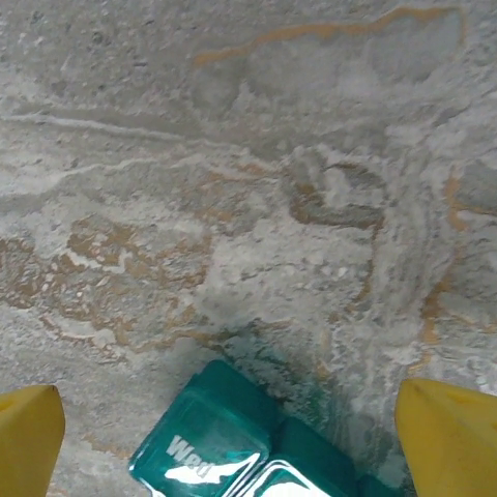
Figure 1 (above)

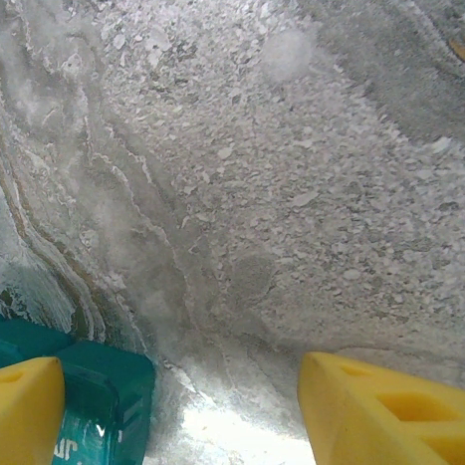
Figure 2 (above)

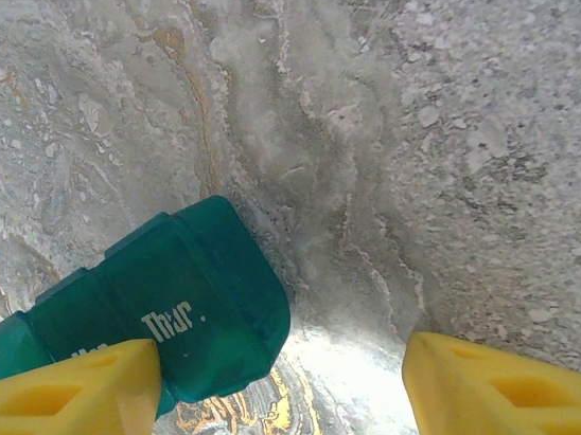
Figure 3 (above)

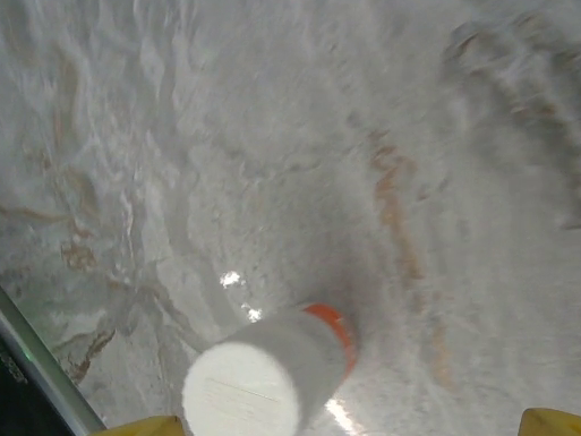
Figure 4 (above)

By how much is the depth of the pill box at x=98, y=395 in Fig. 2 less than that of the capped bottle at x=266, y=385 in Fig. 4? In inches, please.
1.6 in
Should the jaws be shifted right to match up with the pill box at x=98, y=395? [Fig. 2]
no
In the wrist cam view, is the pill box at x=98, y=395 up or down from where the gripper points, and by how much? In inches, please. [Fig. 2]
down: 0.2 in
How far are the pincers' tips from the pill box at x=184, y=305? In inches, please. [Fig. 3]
1.0 in
